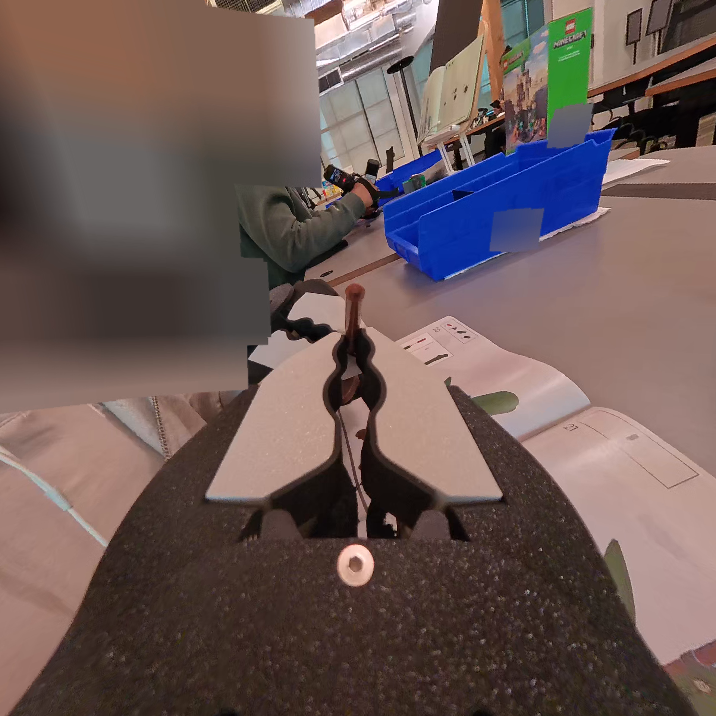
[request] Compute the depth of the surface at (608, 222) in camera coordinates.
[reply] About 0.42 m
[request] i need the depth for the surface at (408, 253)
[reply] About 0.50 m
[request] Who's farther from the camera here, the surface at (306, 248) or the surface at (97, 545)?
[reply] The surface at (306, 248)
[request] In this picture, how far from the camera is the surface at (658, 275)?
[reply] About 0.29 m
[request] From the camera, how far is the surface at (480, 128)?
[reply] About 3.50 m
